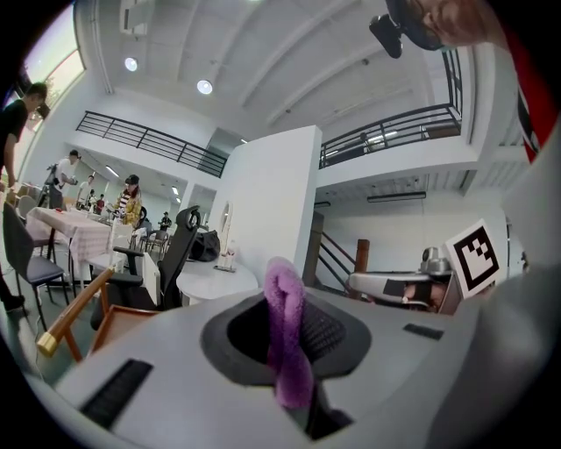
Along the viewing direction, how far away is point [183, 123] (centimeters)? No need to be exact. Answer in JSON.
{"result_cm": 319}
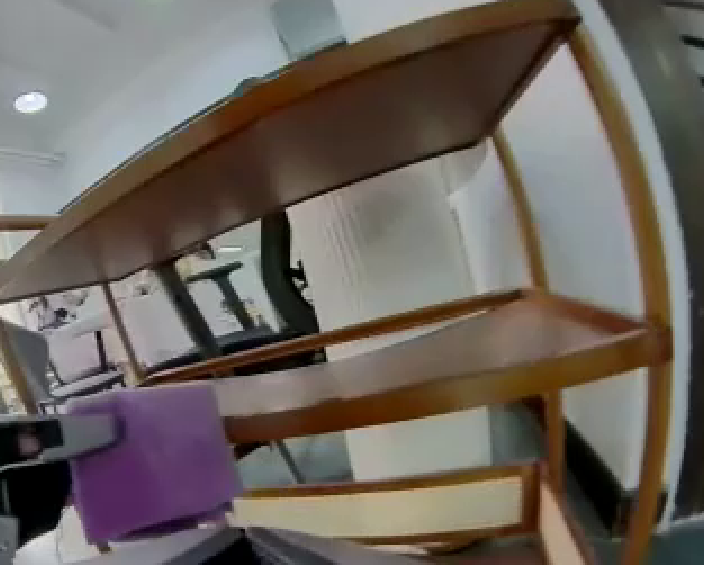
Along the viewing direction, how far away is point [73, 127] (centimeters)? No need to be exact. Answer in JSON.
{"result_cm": 501}
